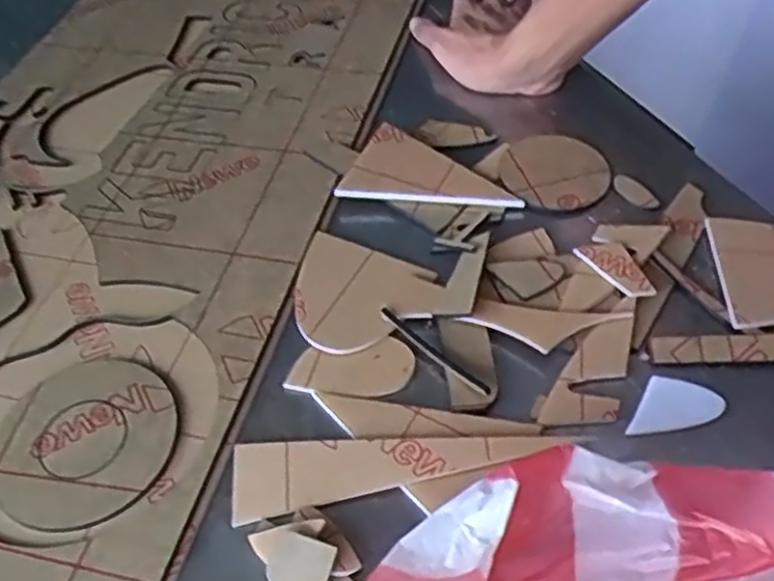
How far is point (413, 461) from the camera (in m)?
0.37
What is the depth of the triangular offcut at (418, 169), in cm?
49.3
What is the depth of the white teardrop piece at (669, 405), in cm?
38.5
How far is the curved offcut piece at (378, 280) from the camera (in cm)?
43.9
